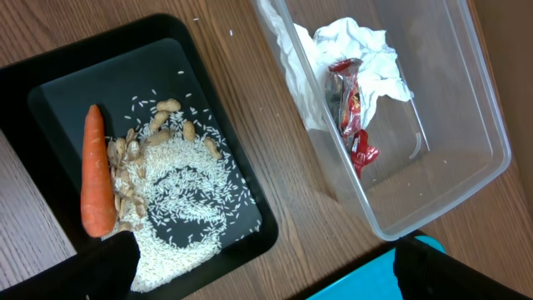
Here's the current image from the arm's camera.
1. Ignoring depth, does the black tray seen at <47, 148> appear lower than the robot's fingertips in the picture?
no
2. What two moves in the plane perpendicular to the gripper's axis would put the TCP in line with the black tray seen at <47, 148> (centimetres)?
left 22.6 centimeters, down 4.6 centimeters
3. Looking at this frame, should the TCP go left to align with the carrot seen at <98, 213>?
yes
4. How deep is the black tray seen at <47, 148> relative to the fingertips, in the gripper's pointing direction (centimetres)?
17.6 centimeters
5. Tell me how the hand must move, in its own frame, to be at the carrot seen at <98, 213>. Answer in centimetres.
left 16.9 centimeters, down 10.2 centimeters, forward 14.2 centimeters
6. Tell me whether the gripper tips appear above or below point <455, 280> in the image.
above
